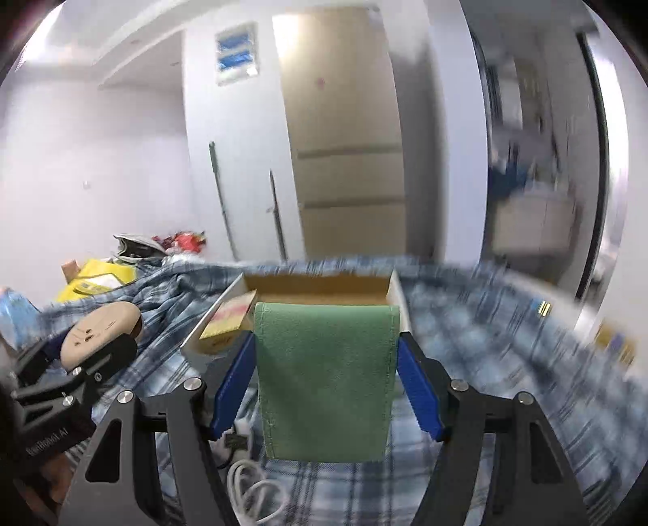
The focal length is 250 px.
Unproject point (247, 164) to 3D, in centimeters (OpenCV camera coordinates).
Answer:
(-53.2, -74.6, 158.4)

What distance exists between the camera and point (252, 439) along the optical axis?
17.9 centimetres

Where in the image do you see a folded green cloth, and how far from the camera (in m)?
(324, 376), 0.111 m

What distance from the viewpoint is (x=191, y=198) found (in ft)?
10.424

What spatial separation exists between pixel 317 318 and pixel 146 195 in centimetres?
330.9

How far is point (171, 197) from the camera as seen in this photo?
2.822 meters

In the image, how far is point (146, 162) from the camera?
91.65 inches

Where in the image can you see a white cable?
(250, 486)

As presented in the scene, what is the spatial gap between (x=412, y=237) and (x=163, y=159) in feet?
10.388

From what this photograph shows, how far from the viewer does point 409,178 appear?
4.905 feet

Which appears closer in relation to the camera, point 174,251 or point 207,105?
point 207,105

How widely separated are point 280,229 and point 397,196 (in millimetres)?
714

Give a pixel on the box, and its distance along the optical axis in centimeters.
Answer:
[316,289], 38.1 centimeters

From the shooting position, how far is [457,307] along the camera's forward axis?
32.0 centimetres

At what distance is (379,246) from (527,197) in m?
0.945

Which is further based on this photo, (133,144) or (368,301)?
(133,144)

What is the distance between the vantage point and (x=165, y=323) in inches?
12.97

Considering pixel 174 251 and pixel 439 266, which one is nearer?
pixel 439 266

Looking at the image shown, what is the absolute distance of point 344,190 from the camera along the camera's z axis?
1121 mm

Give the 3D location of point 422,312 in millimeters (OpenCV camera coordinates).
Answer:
(139, 59, 326)
